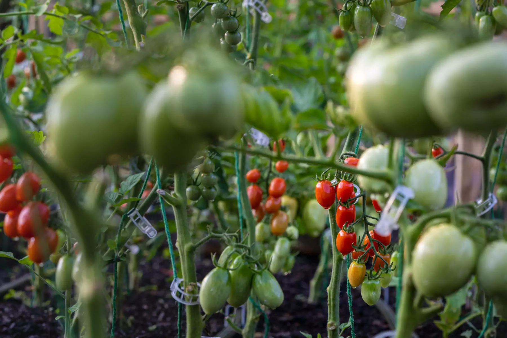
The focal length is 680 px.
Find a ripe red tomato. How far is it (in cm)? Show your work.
Pixel: (32, 219)
Endpoints: (20, 235), (43, 203)
Size in pixels = sqrt((43 - 20)**2 + (235 - 203)**2) = 39 px
Actual size ~ 3.4 cm
Depth = focal length * actual size / size in pixels = 680 * 3.4 / 39 = 59.3 cm
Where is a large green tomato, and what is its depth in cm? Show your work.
Pixel: (395, 85)
Endpoints: (375, 128), (419, 38)
Size in pixels = sqrt((419 - 375)**2 + (128 - 38)**2) = 100 px
Actual size ~ 6.2 cm
Depth = focal length * actual size / size in pixels = 680 * 6.2 / 100 = 42.2 cm
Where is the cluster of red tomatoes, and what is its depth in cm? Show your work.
Pixel: (272, 197)
Endpoints: (273, 142), (274, 234)
Size in pixels = sqrt((274 - 273)**2 + (234 - 142)**2) = 92 px
Actual size ~ 14.4 cm
Depth = focal length * actual size / size in pixels = 680 * 14.4 / 92 = 106.4 cm
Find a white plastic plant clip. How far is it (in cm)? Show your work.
Pixel: (393, 210)
Endpoints: (380, 234), (406, 186)
Size in pixels = sqrt((406 - 380)**2 + (234 - 186)**2) = 55 px
Actual size ~ 3.8 cm
Depth = focal length * actual size / size in pixels = 680 * 3.8 / 55 = 47.0 cm
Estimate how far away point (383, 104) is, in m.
0.42
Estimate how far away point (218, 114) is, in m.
0.41
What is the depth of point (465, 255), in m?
0.45
